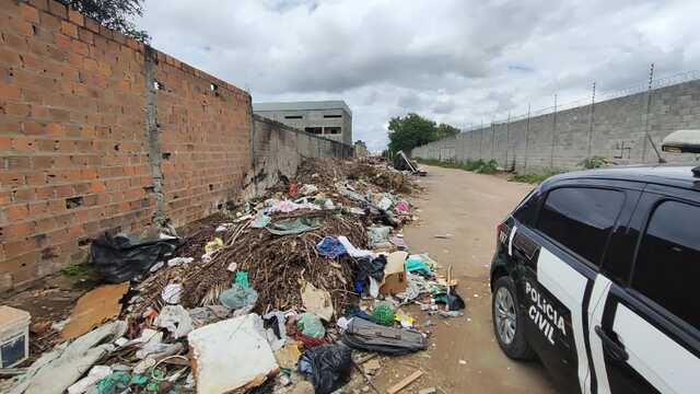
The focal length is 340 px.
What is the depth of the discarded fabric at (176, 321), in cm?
297.7
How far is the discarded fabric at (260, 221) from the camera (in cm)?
482.8
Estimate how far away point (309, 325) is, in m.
2.988
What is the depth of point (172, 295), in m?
3.412
